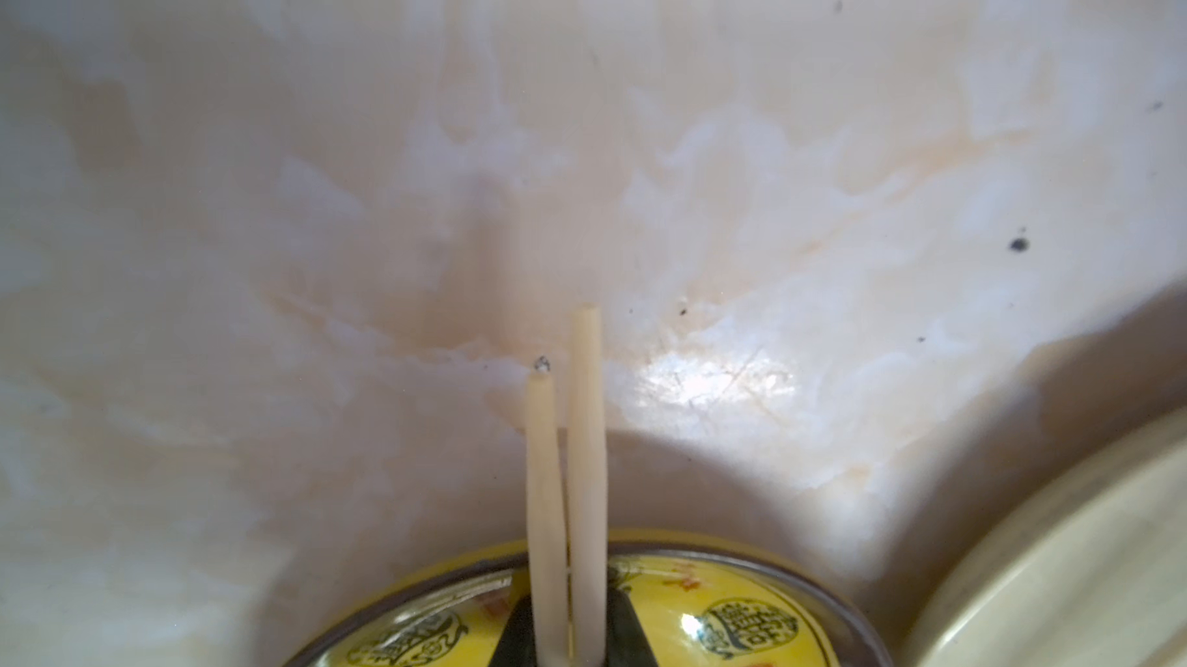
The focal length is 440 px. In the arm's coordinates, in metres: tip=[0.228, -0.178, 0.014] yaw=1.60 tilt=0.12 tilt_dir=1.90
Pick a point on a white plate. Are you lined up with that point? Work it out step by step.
White plate: at (1063, 600)
Spot straight below the gripper: (567, 621)
Offset right in the image ≈ 0.136 m
Offset up in the image ≈ -0.017 m (measured parallel to the ground, though from here the point appears above the landing spot)
Image right, in the arm's axes = (cos(yaw), sin(yaw)) = (cos(1.60), sin(1.60)) = (-0.029, 1.000)
Image up, in the arm's axes = (-sin(yaw), cos(yaw)) = (-1.000, -0.029)
Move = offset right * image right + offset up * image up = 0.136 * (-0.029, 1.000) + (-0.017) * (-1.000, -0.029) = (0.013, 0.136) m
Goal = tip + move = (0.228, -0.178) + (0.013, 0.136) = (0.241, -0.042) m
Length of the move = sqrt(0.013^2 + 0.136^2) = 0.137 m
Lined up (within 0.02 m)? 0.137 >= 0.02, so no
